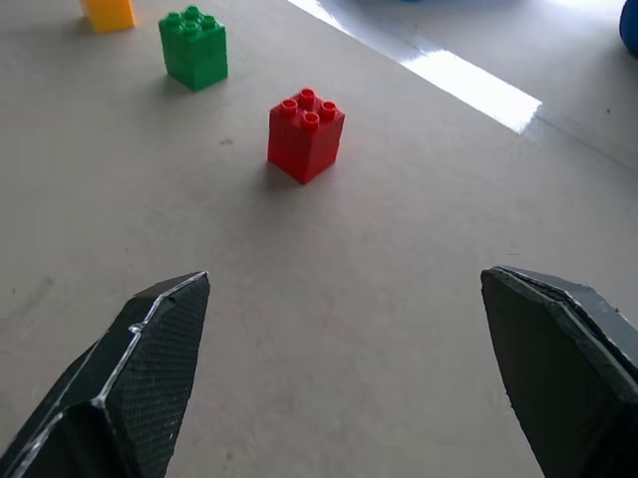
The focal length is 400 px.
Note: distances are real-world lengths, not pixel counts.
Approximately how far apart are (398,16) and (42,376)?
369 millimetres

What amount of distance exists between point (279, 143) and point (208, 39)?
9.0cm

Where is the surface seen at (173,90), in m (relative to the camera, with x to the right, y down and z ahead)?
(-0.092, -0.097, 0.255)

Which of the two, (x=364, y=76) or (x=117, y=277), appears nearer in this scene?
(x=117, y=277)

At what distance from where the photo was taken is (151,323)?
0.230 feet

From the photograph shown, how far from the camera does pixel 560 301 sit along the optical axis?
0.072 meters

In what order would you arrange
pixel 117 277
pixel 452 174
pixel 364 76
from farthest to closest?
pixel 364 76 > pixel 452 174 > pixel 117 277

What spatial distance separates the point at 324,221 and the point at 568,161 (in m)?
0.169

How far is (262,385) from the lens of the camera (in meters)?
0.153

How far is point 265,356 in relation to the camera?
16.0 cm

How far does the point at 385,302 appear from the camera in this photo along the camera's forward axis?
0.180 meters

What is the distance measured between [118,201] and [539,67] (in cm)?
33.0

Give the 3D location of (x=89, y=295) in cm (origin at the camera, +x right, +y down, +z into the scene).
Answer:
(-9.7, 2.4, 16.7)

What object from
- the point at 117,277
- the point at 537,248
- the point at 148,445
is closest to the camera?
the point at 148,445

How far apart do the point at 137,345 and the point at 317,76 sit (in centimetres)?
25.7

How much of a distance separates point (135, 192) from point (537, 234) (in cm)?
21.5

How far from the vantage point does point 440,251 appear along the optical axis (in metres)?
0.200

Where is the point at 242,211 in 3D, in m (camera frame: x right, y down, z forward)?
(-0.037, -0.014, 0.203)

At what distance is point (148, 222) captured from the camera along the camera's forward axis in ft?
0.631

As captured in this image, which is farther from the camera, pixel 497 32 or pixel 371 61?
pixel 497 32

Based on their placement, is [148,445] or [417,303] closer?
[148,445]

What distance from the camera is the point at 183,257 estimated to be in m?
0.183

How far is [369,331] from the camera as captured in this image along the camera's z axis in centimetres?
17.1
